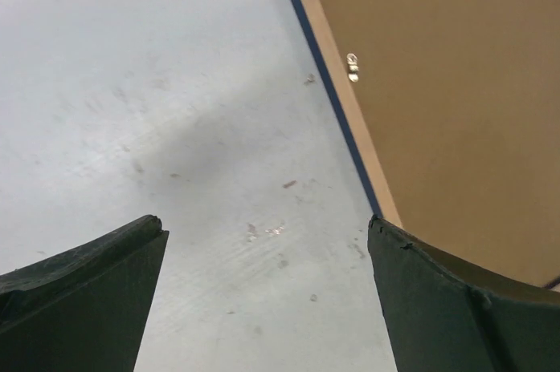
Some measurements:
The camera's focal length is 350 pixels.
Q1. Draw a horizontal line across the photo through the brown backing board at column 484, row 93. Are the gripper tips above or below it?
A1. In the photo, the gripper tips are below the brown backing board at column 484, row 93.

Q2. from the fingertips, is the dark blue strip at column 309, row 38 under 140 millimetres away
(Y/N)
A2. N

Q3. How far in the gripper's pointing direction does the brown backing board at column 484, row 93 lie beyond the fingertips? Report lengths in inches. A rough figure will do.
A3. About 8 inches.

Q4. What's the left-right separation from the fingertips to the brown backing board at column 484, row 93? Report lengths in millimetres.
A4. 211 millimetres to the right, more or less.

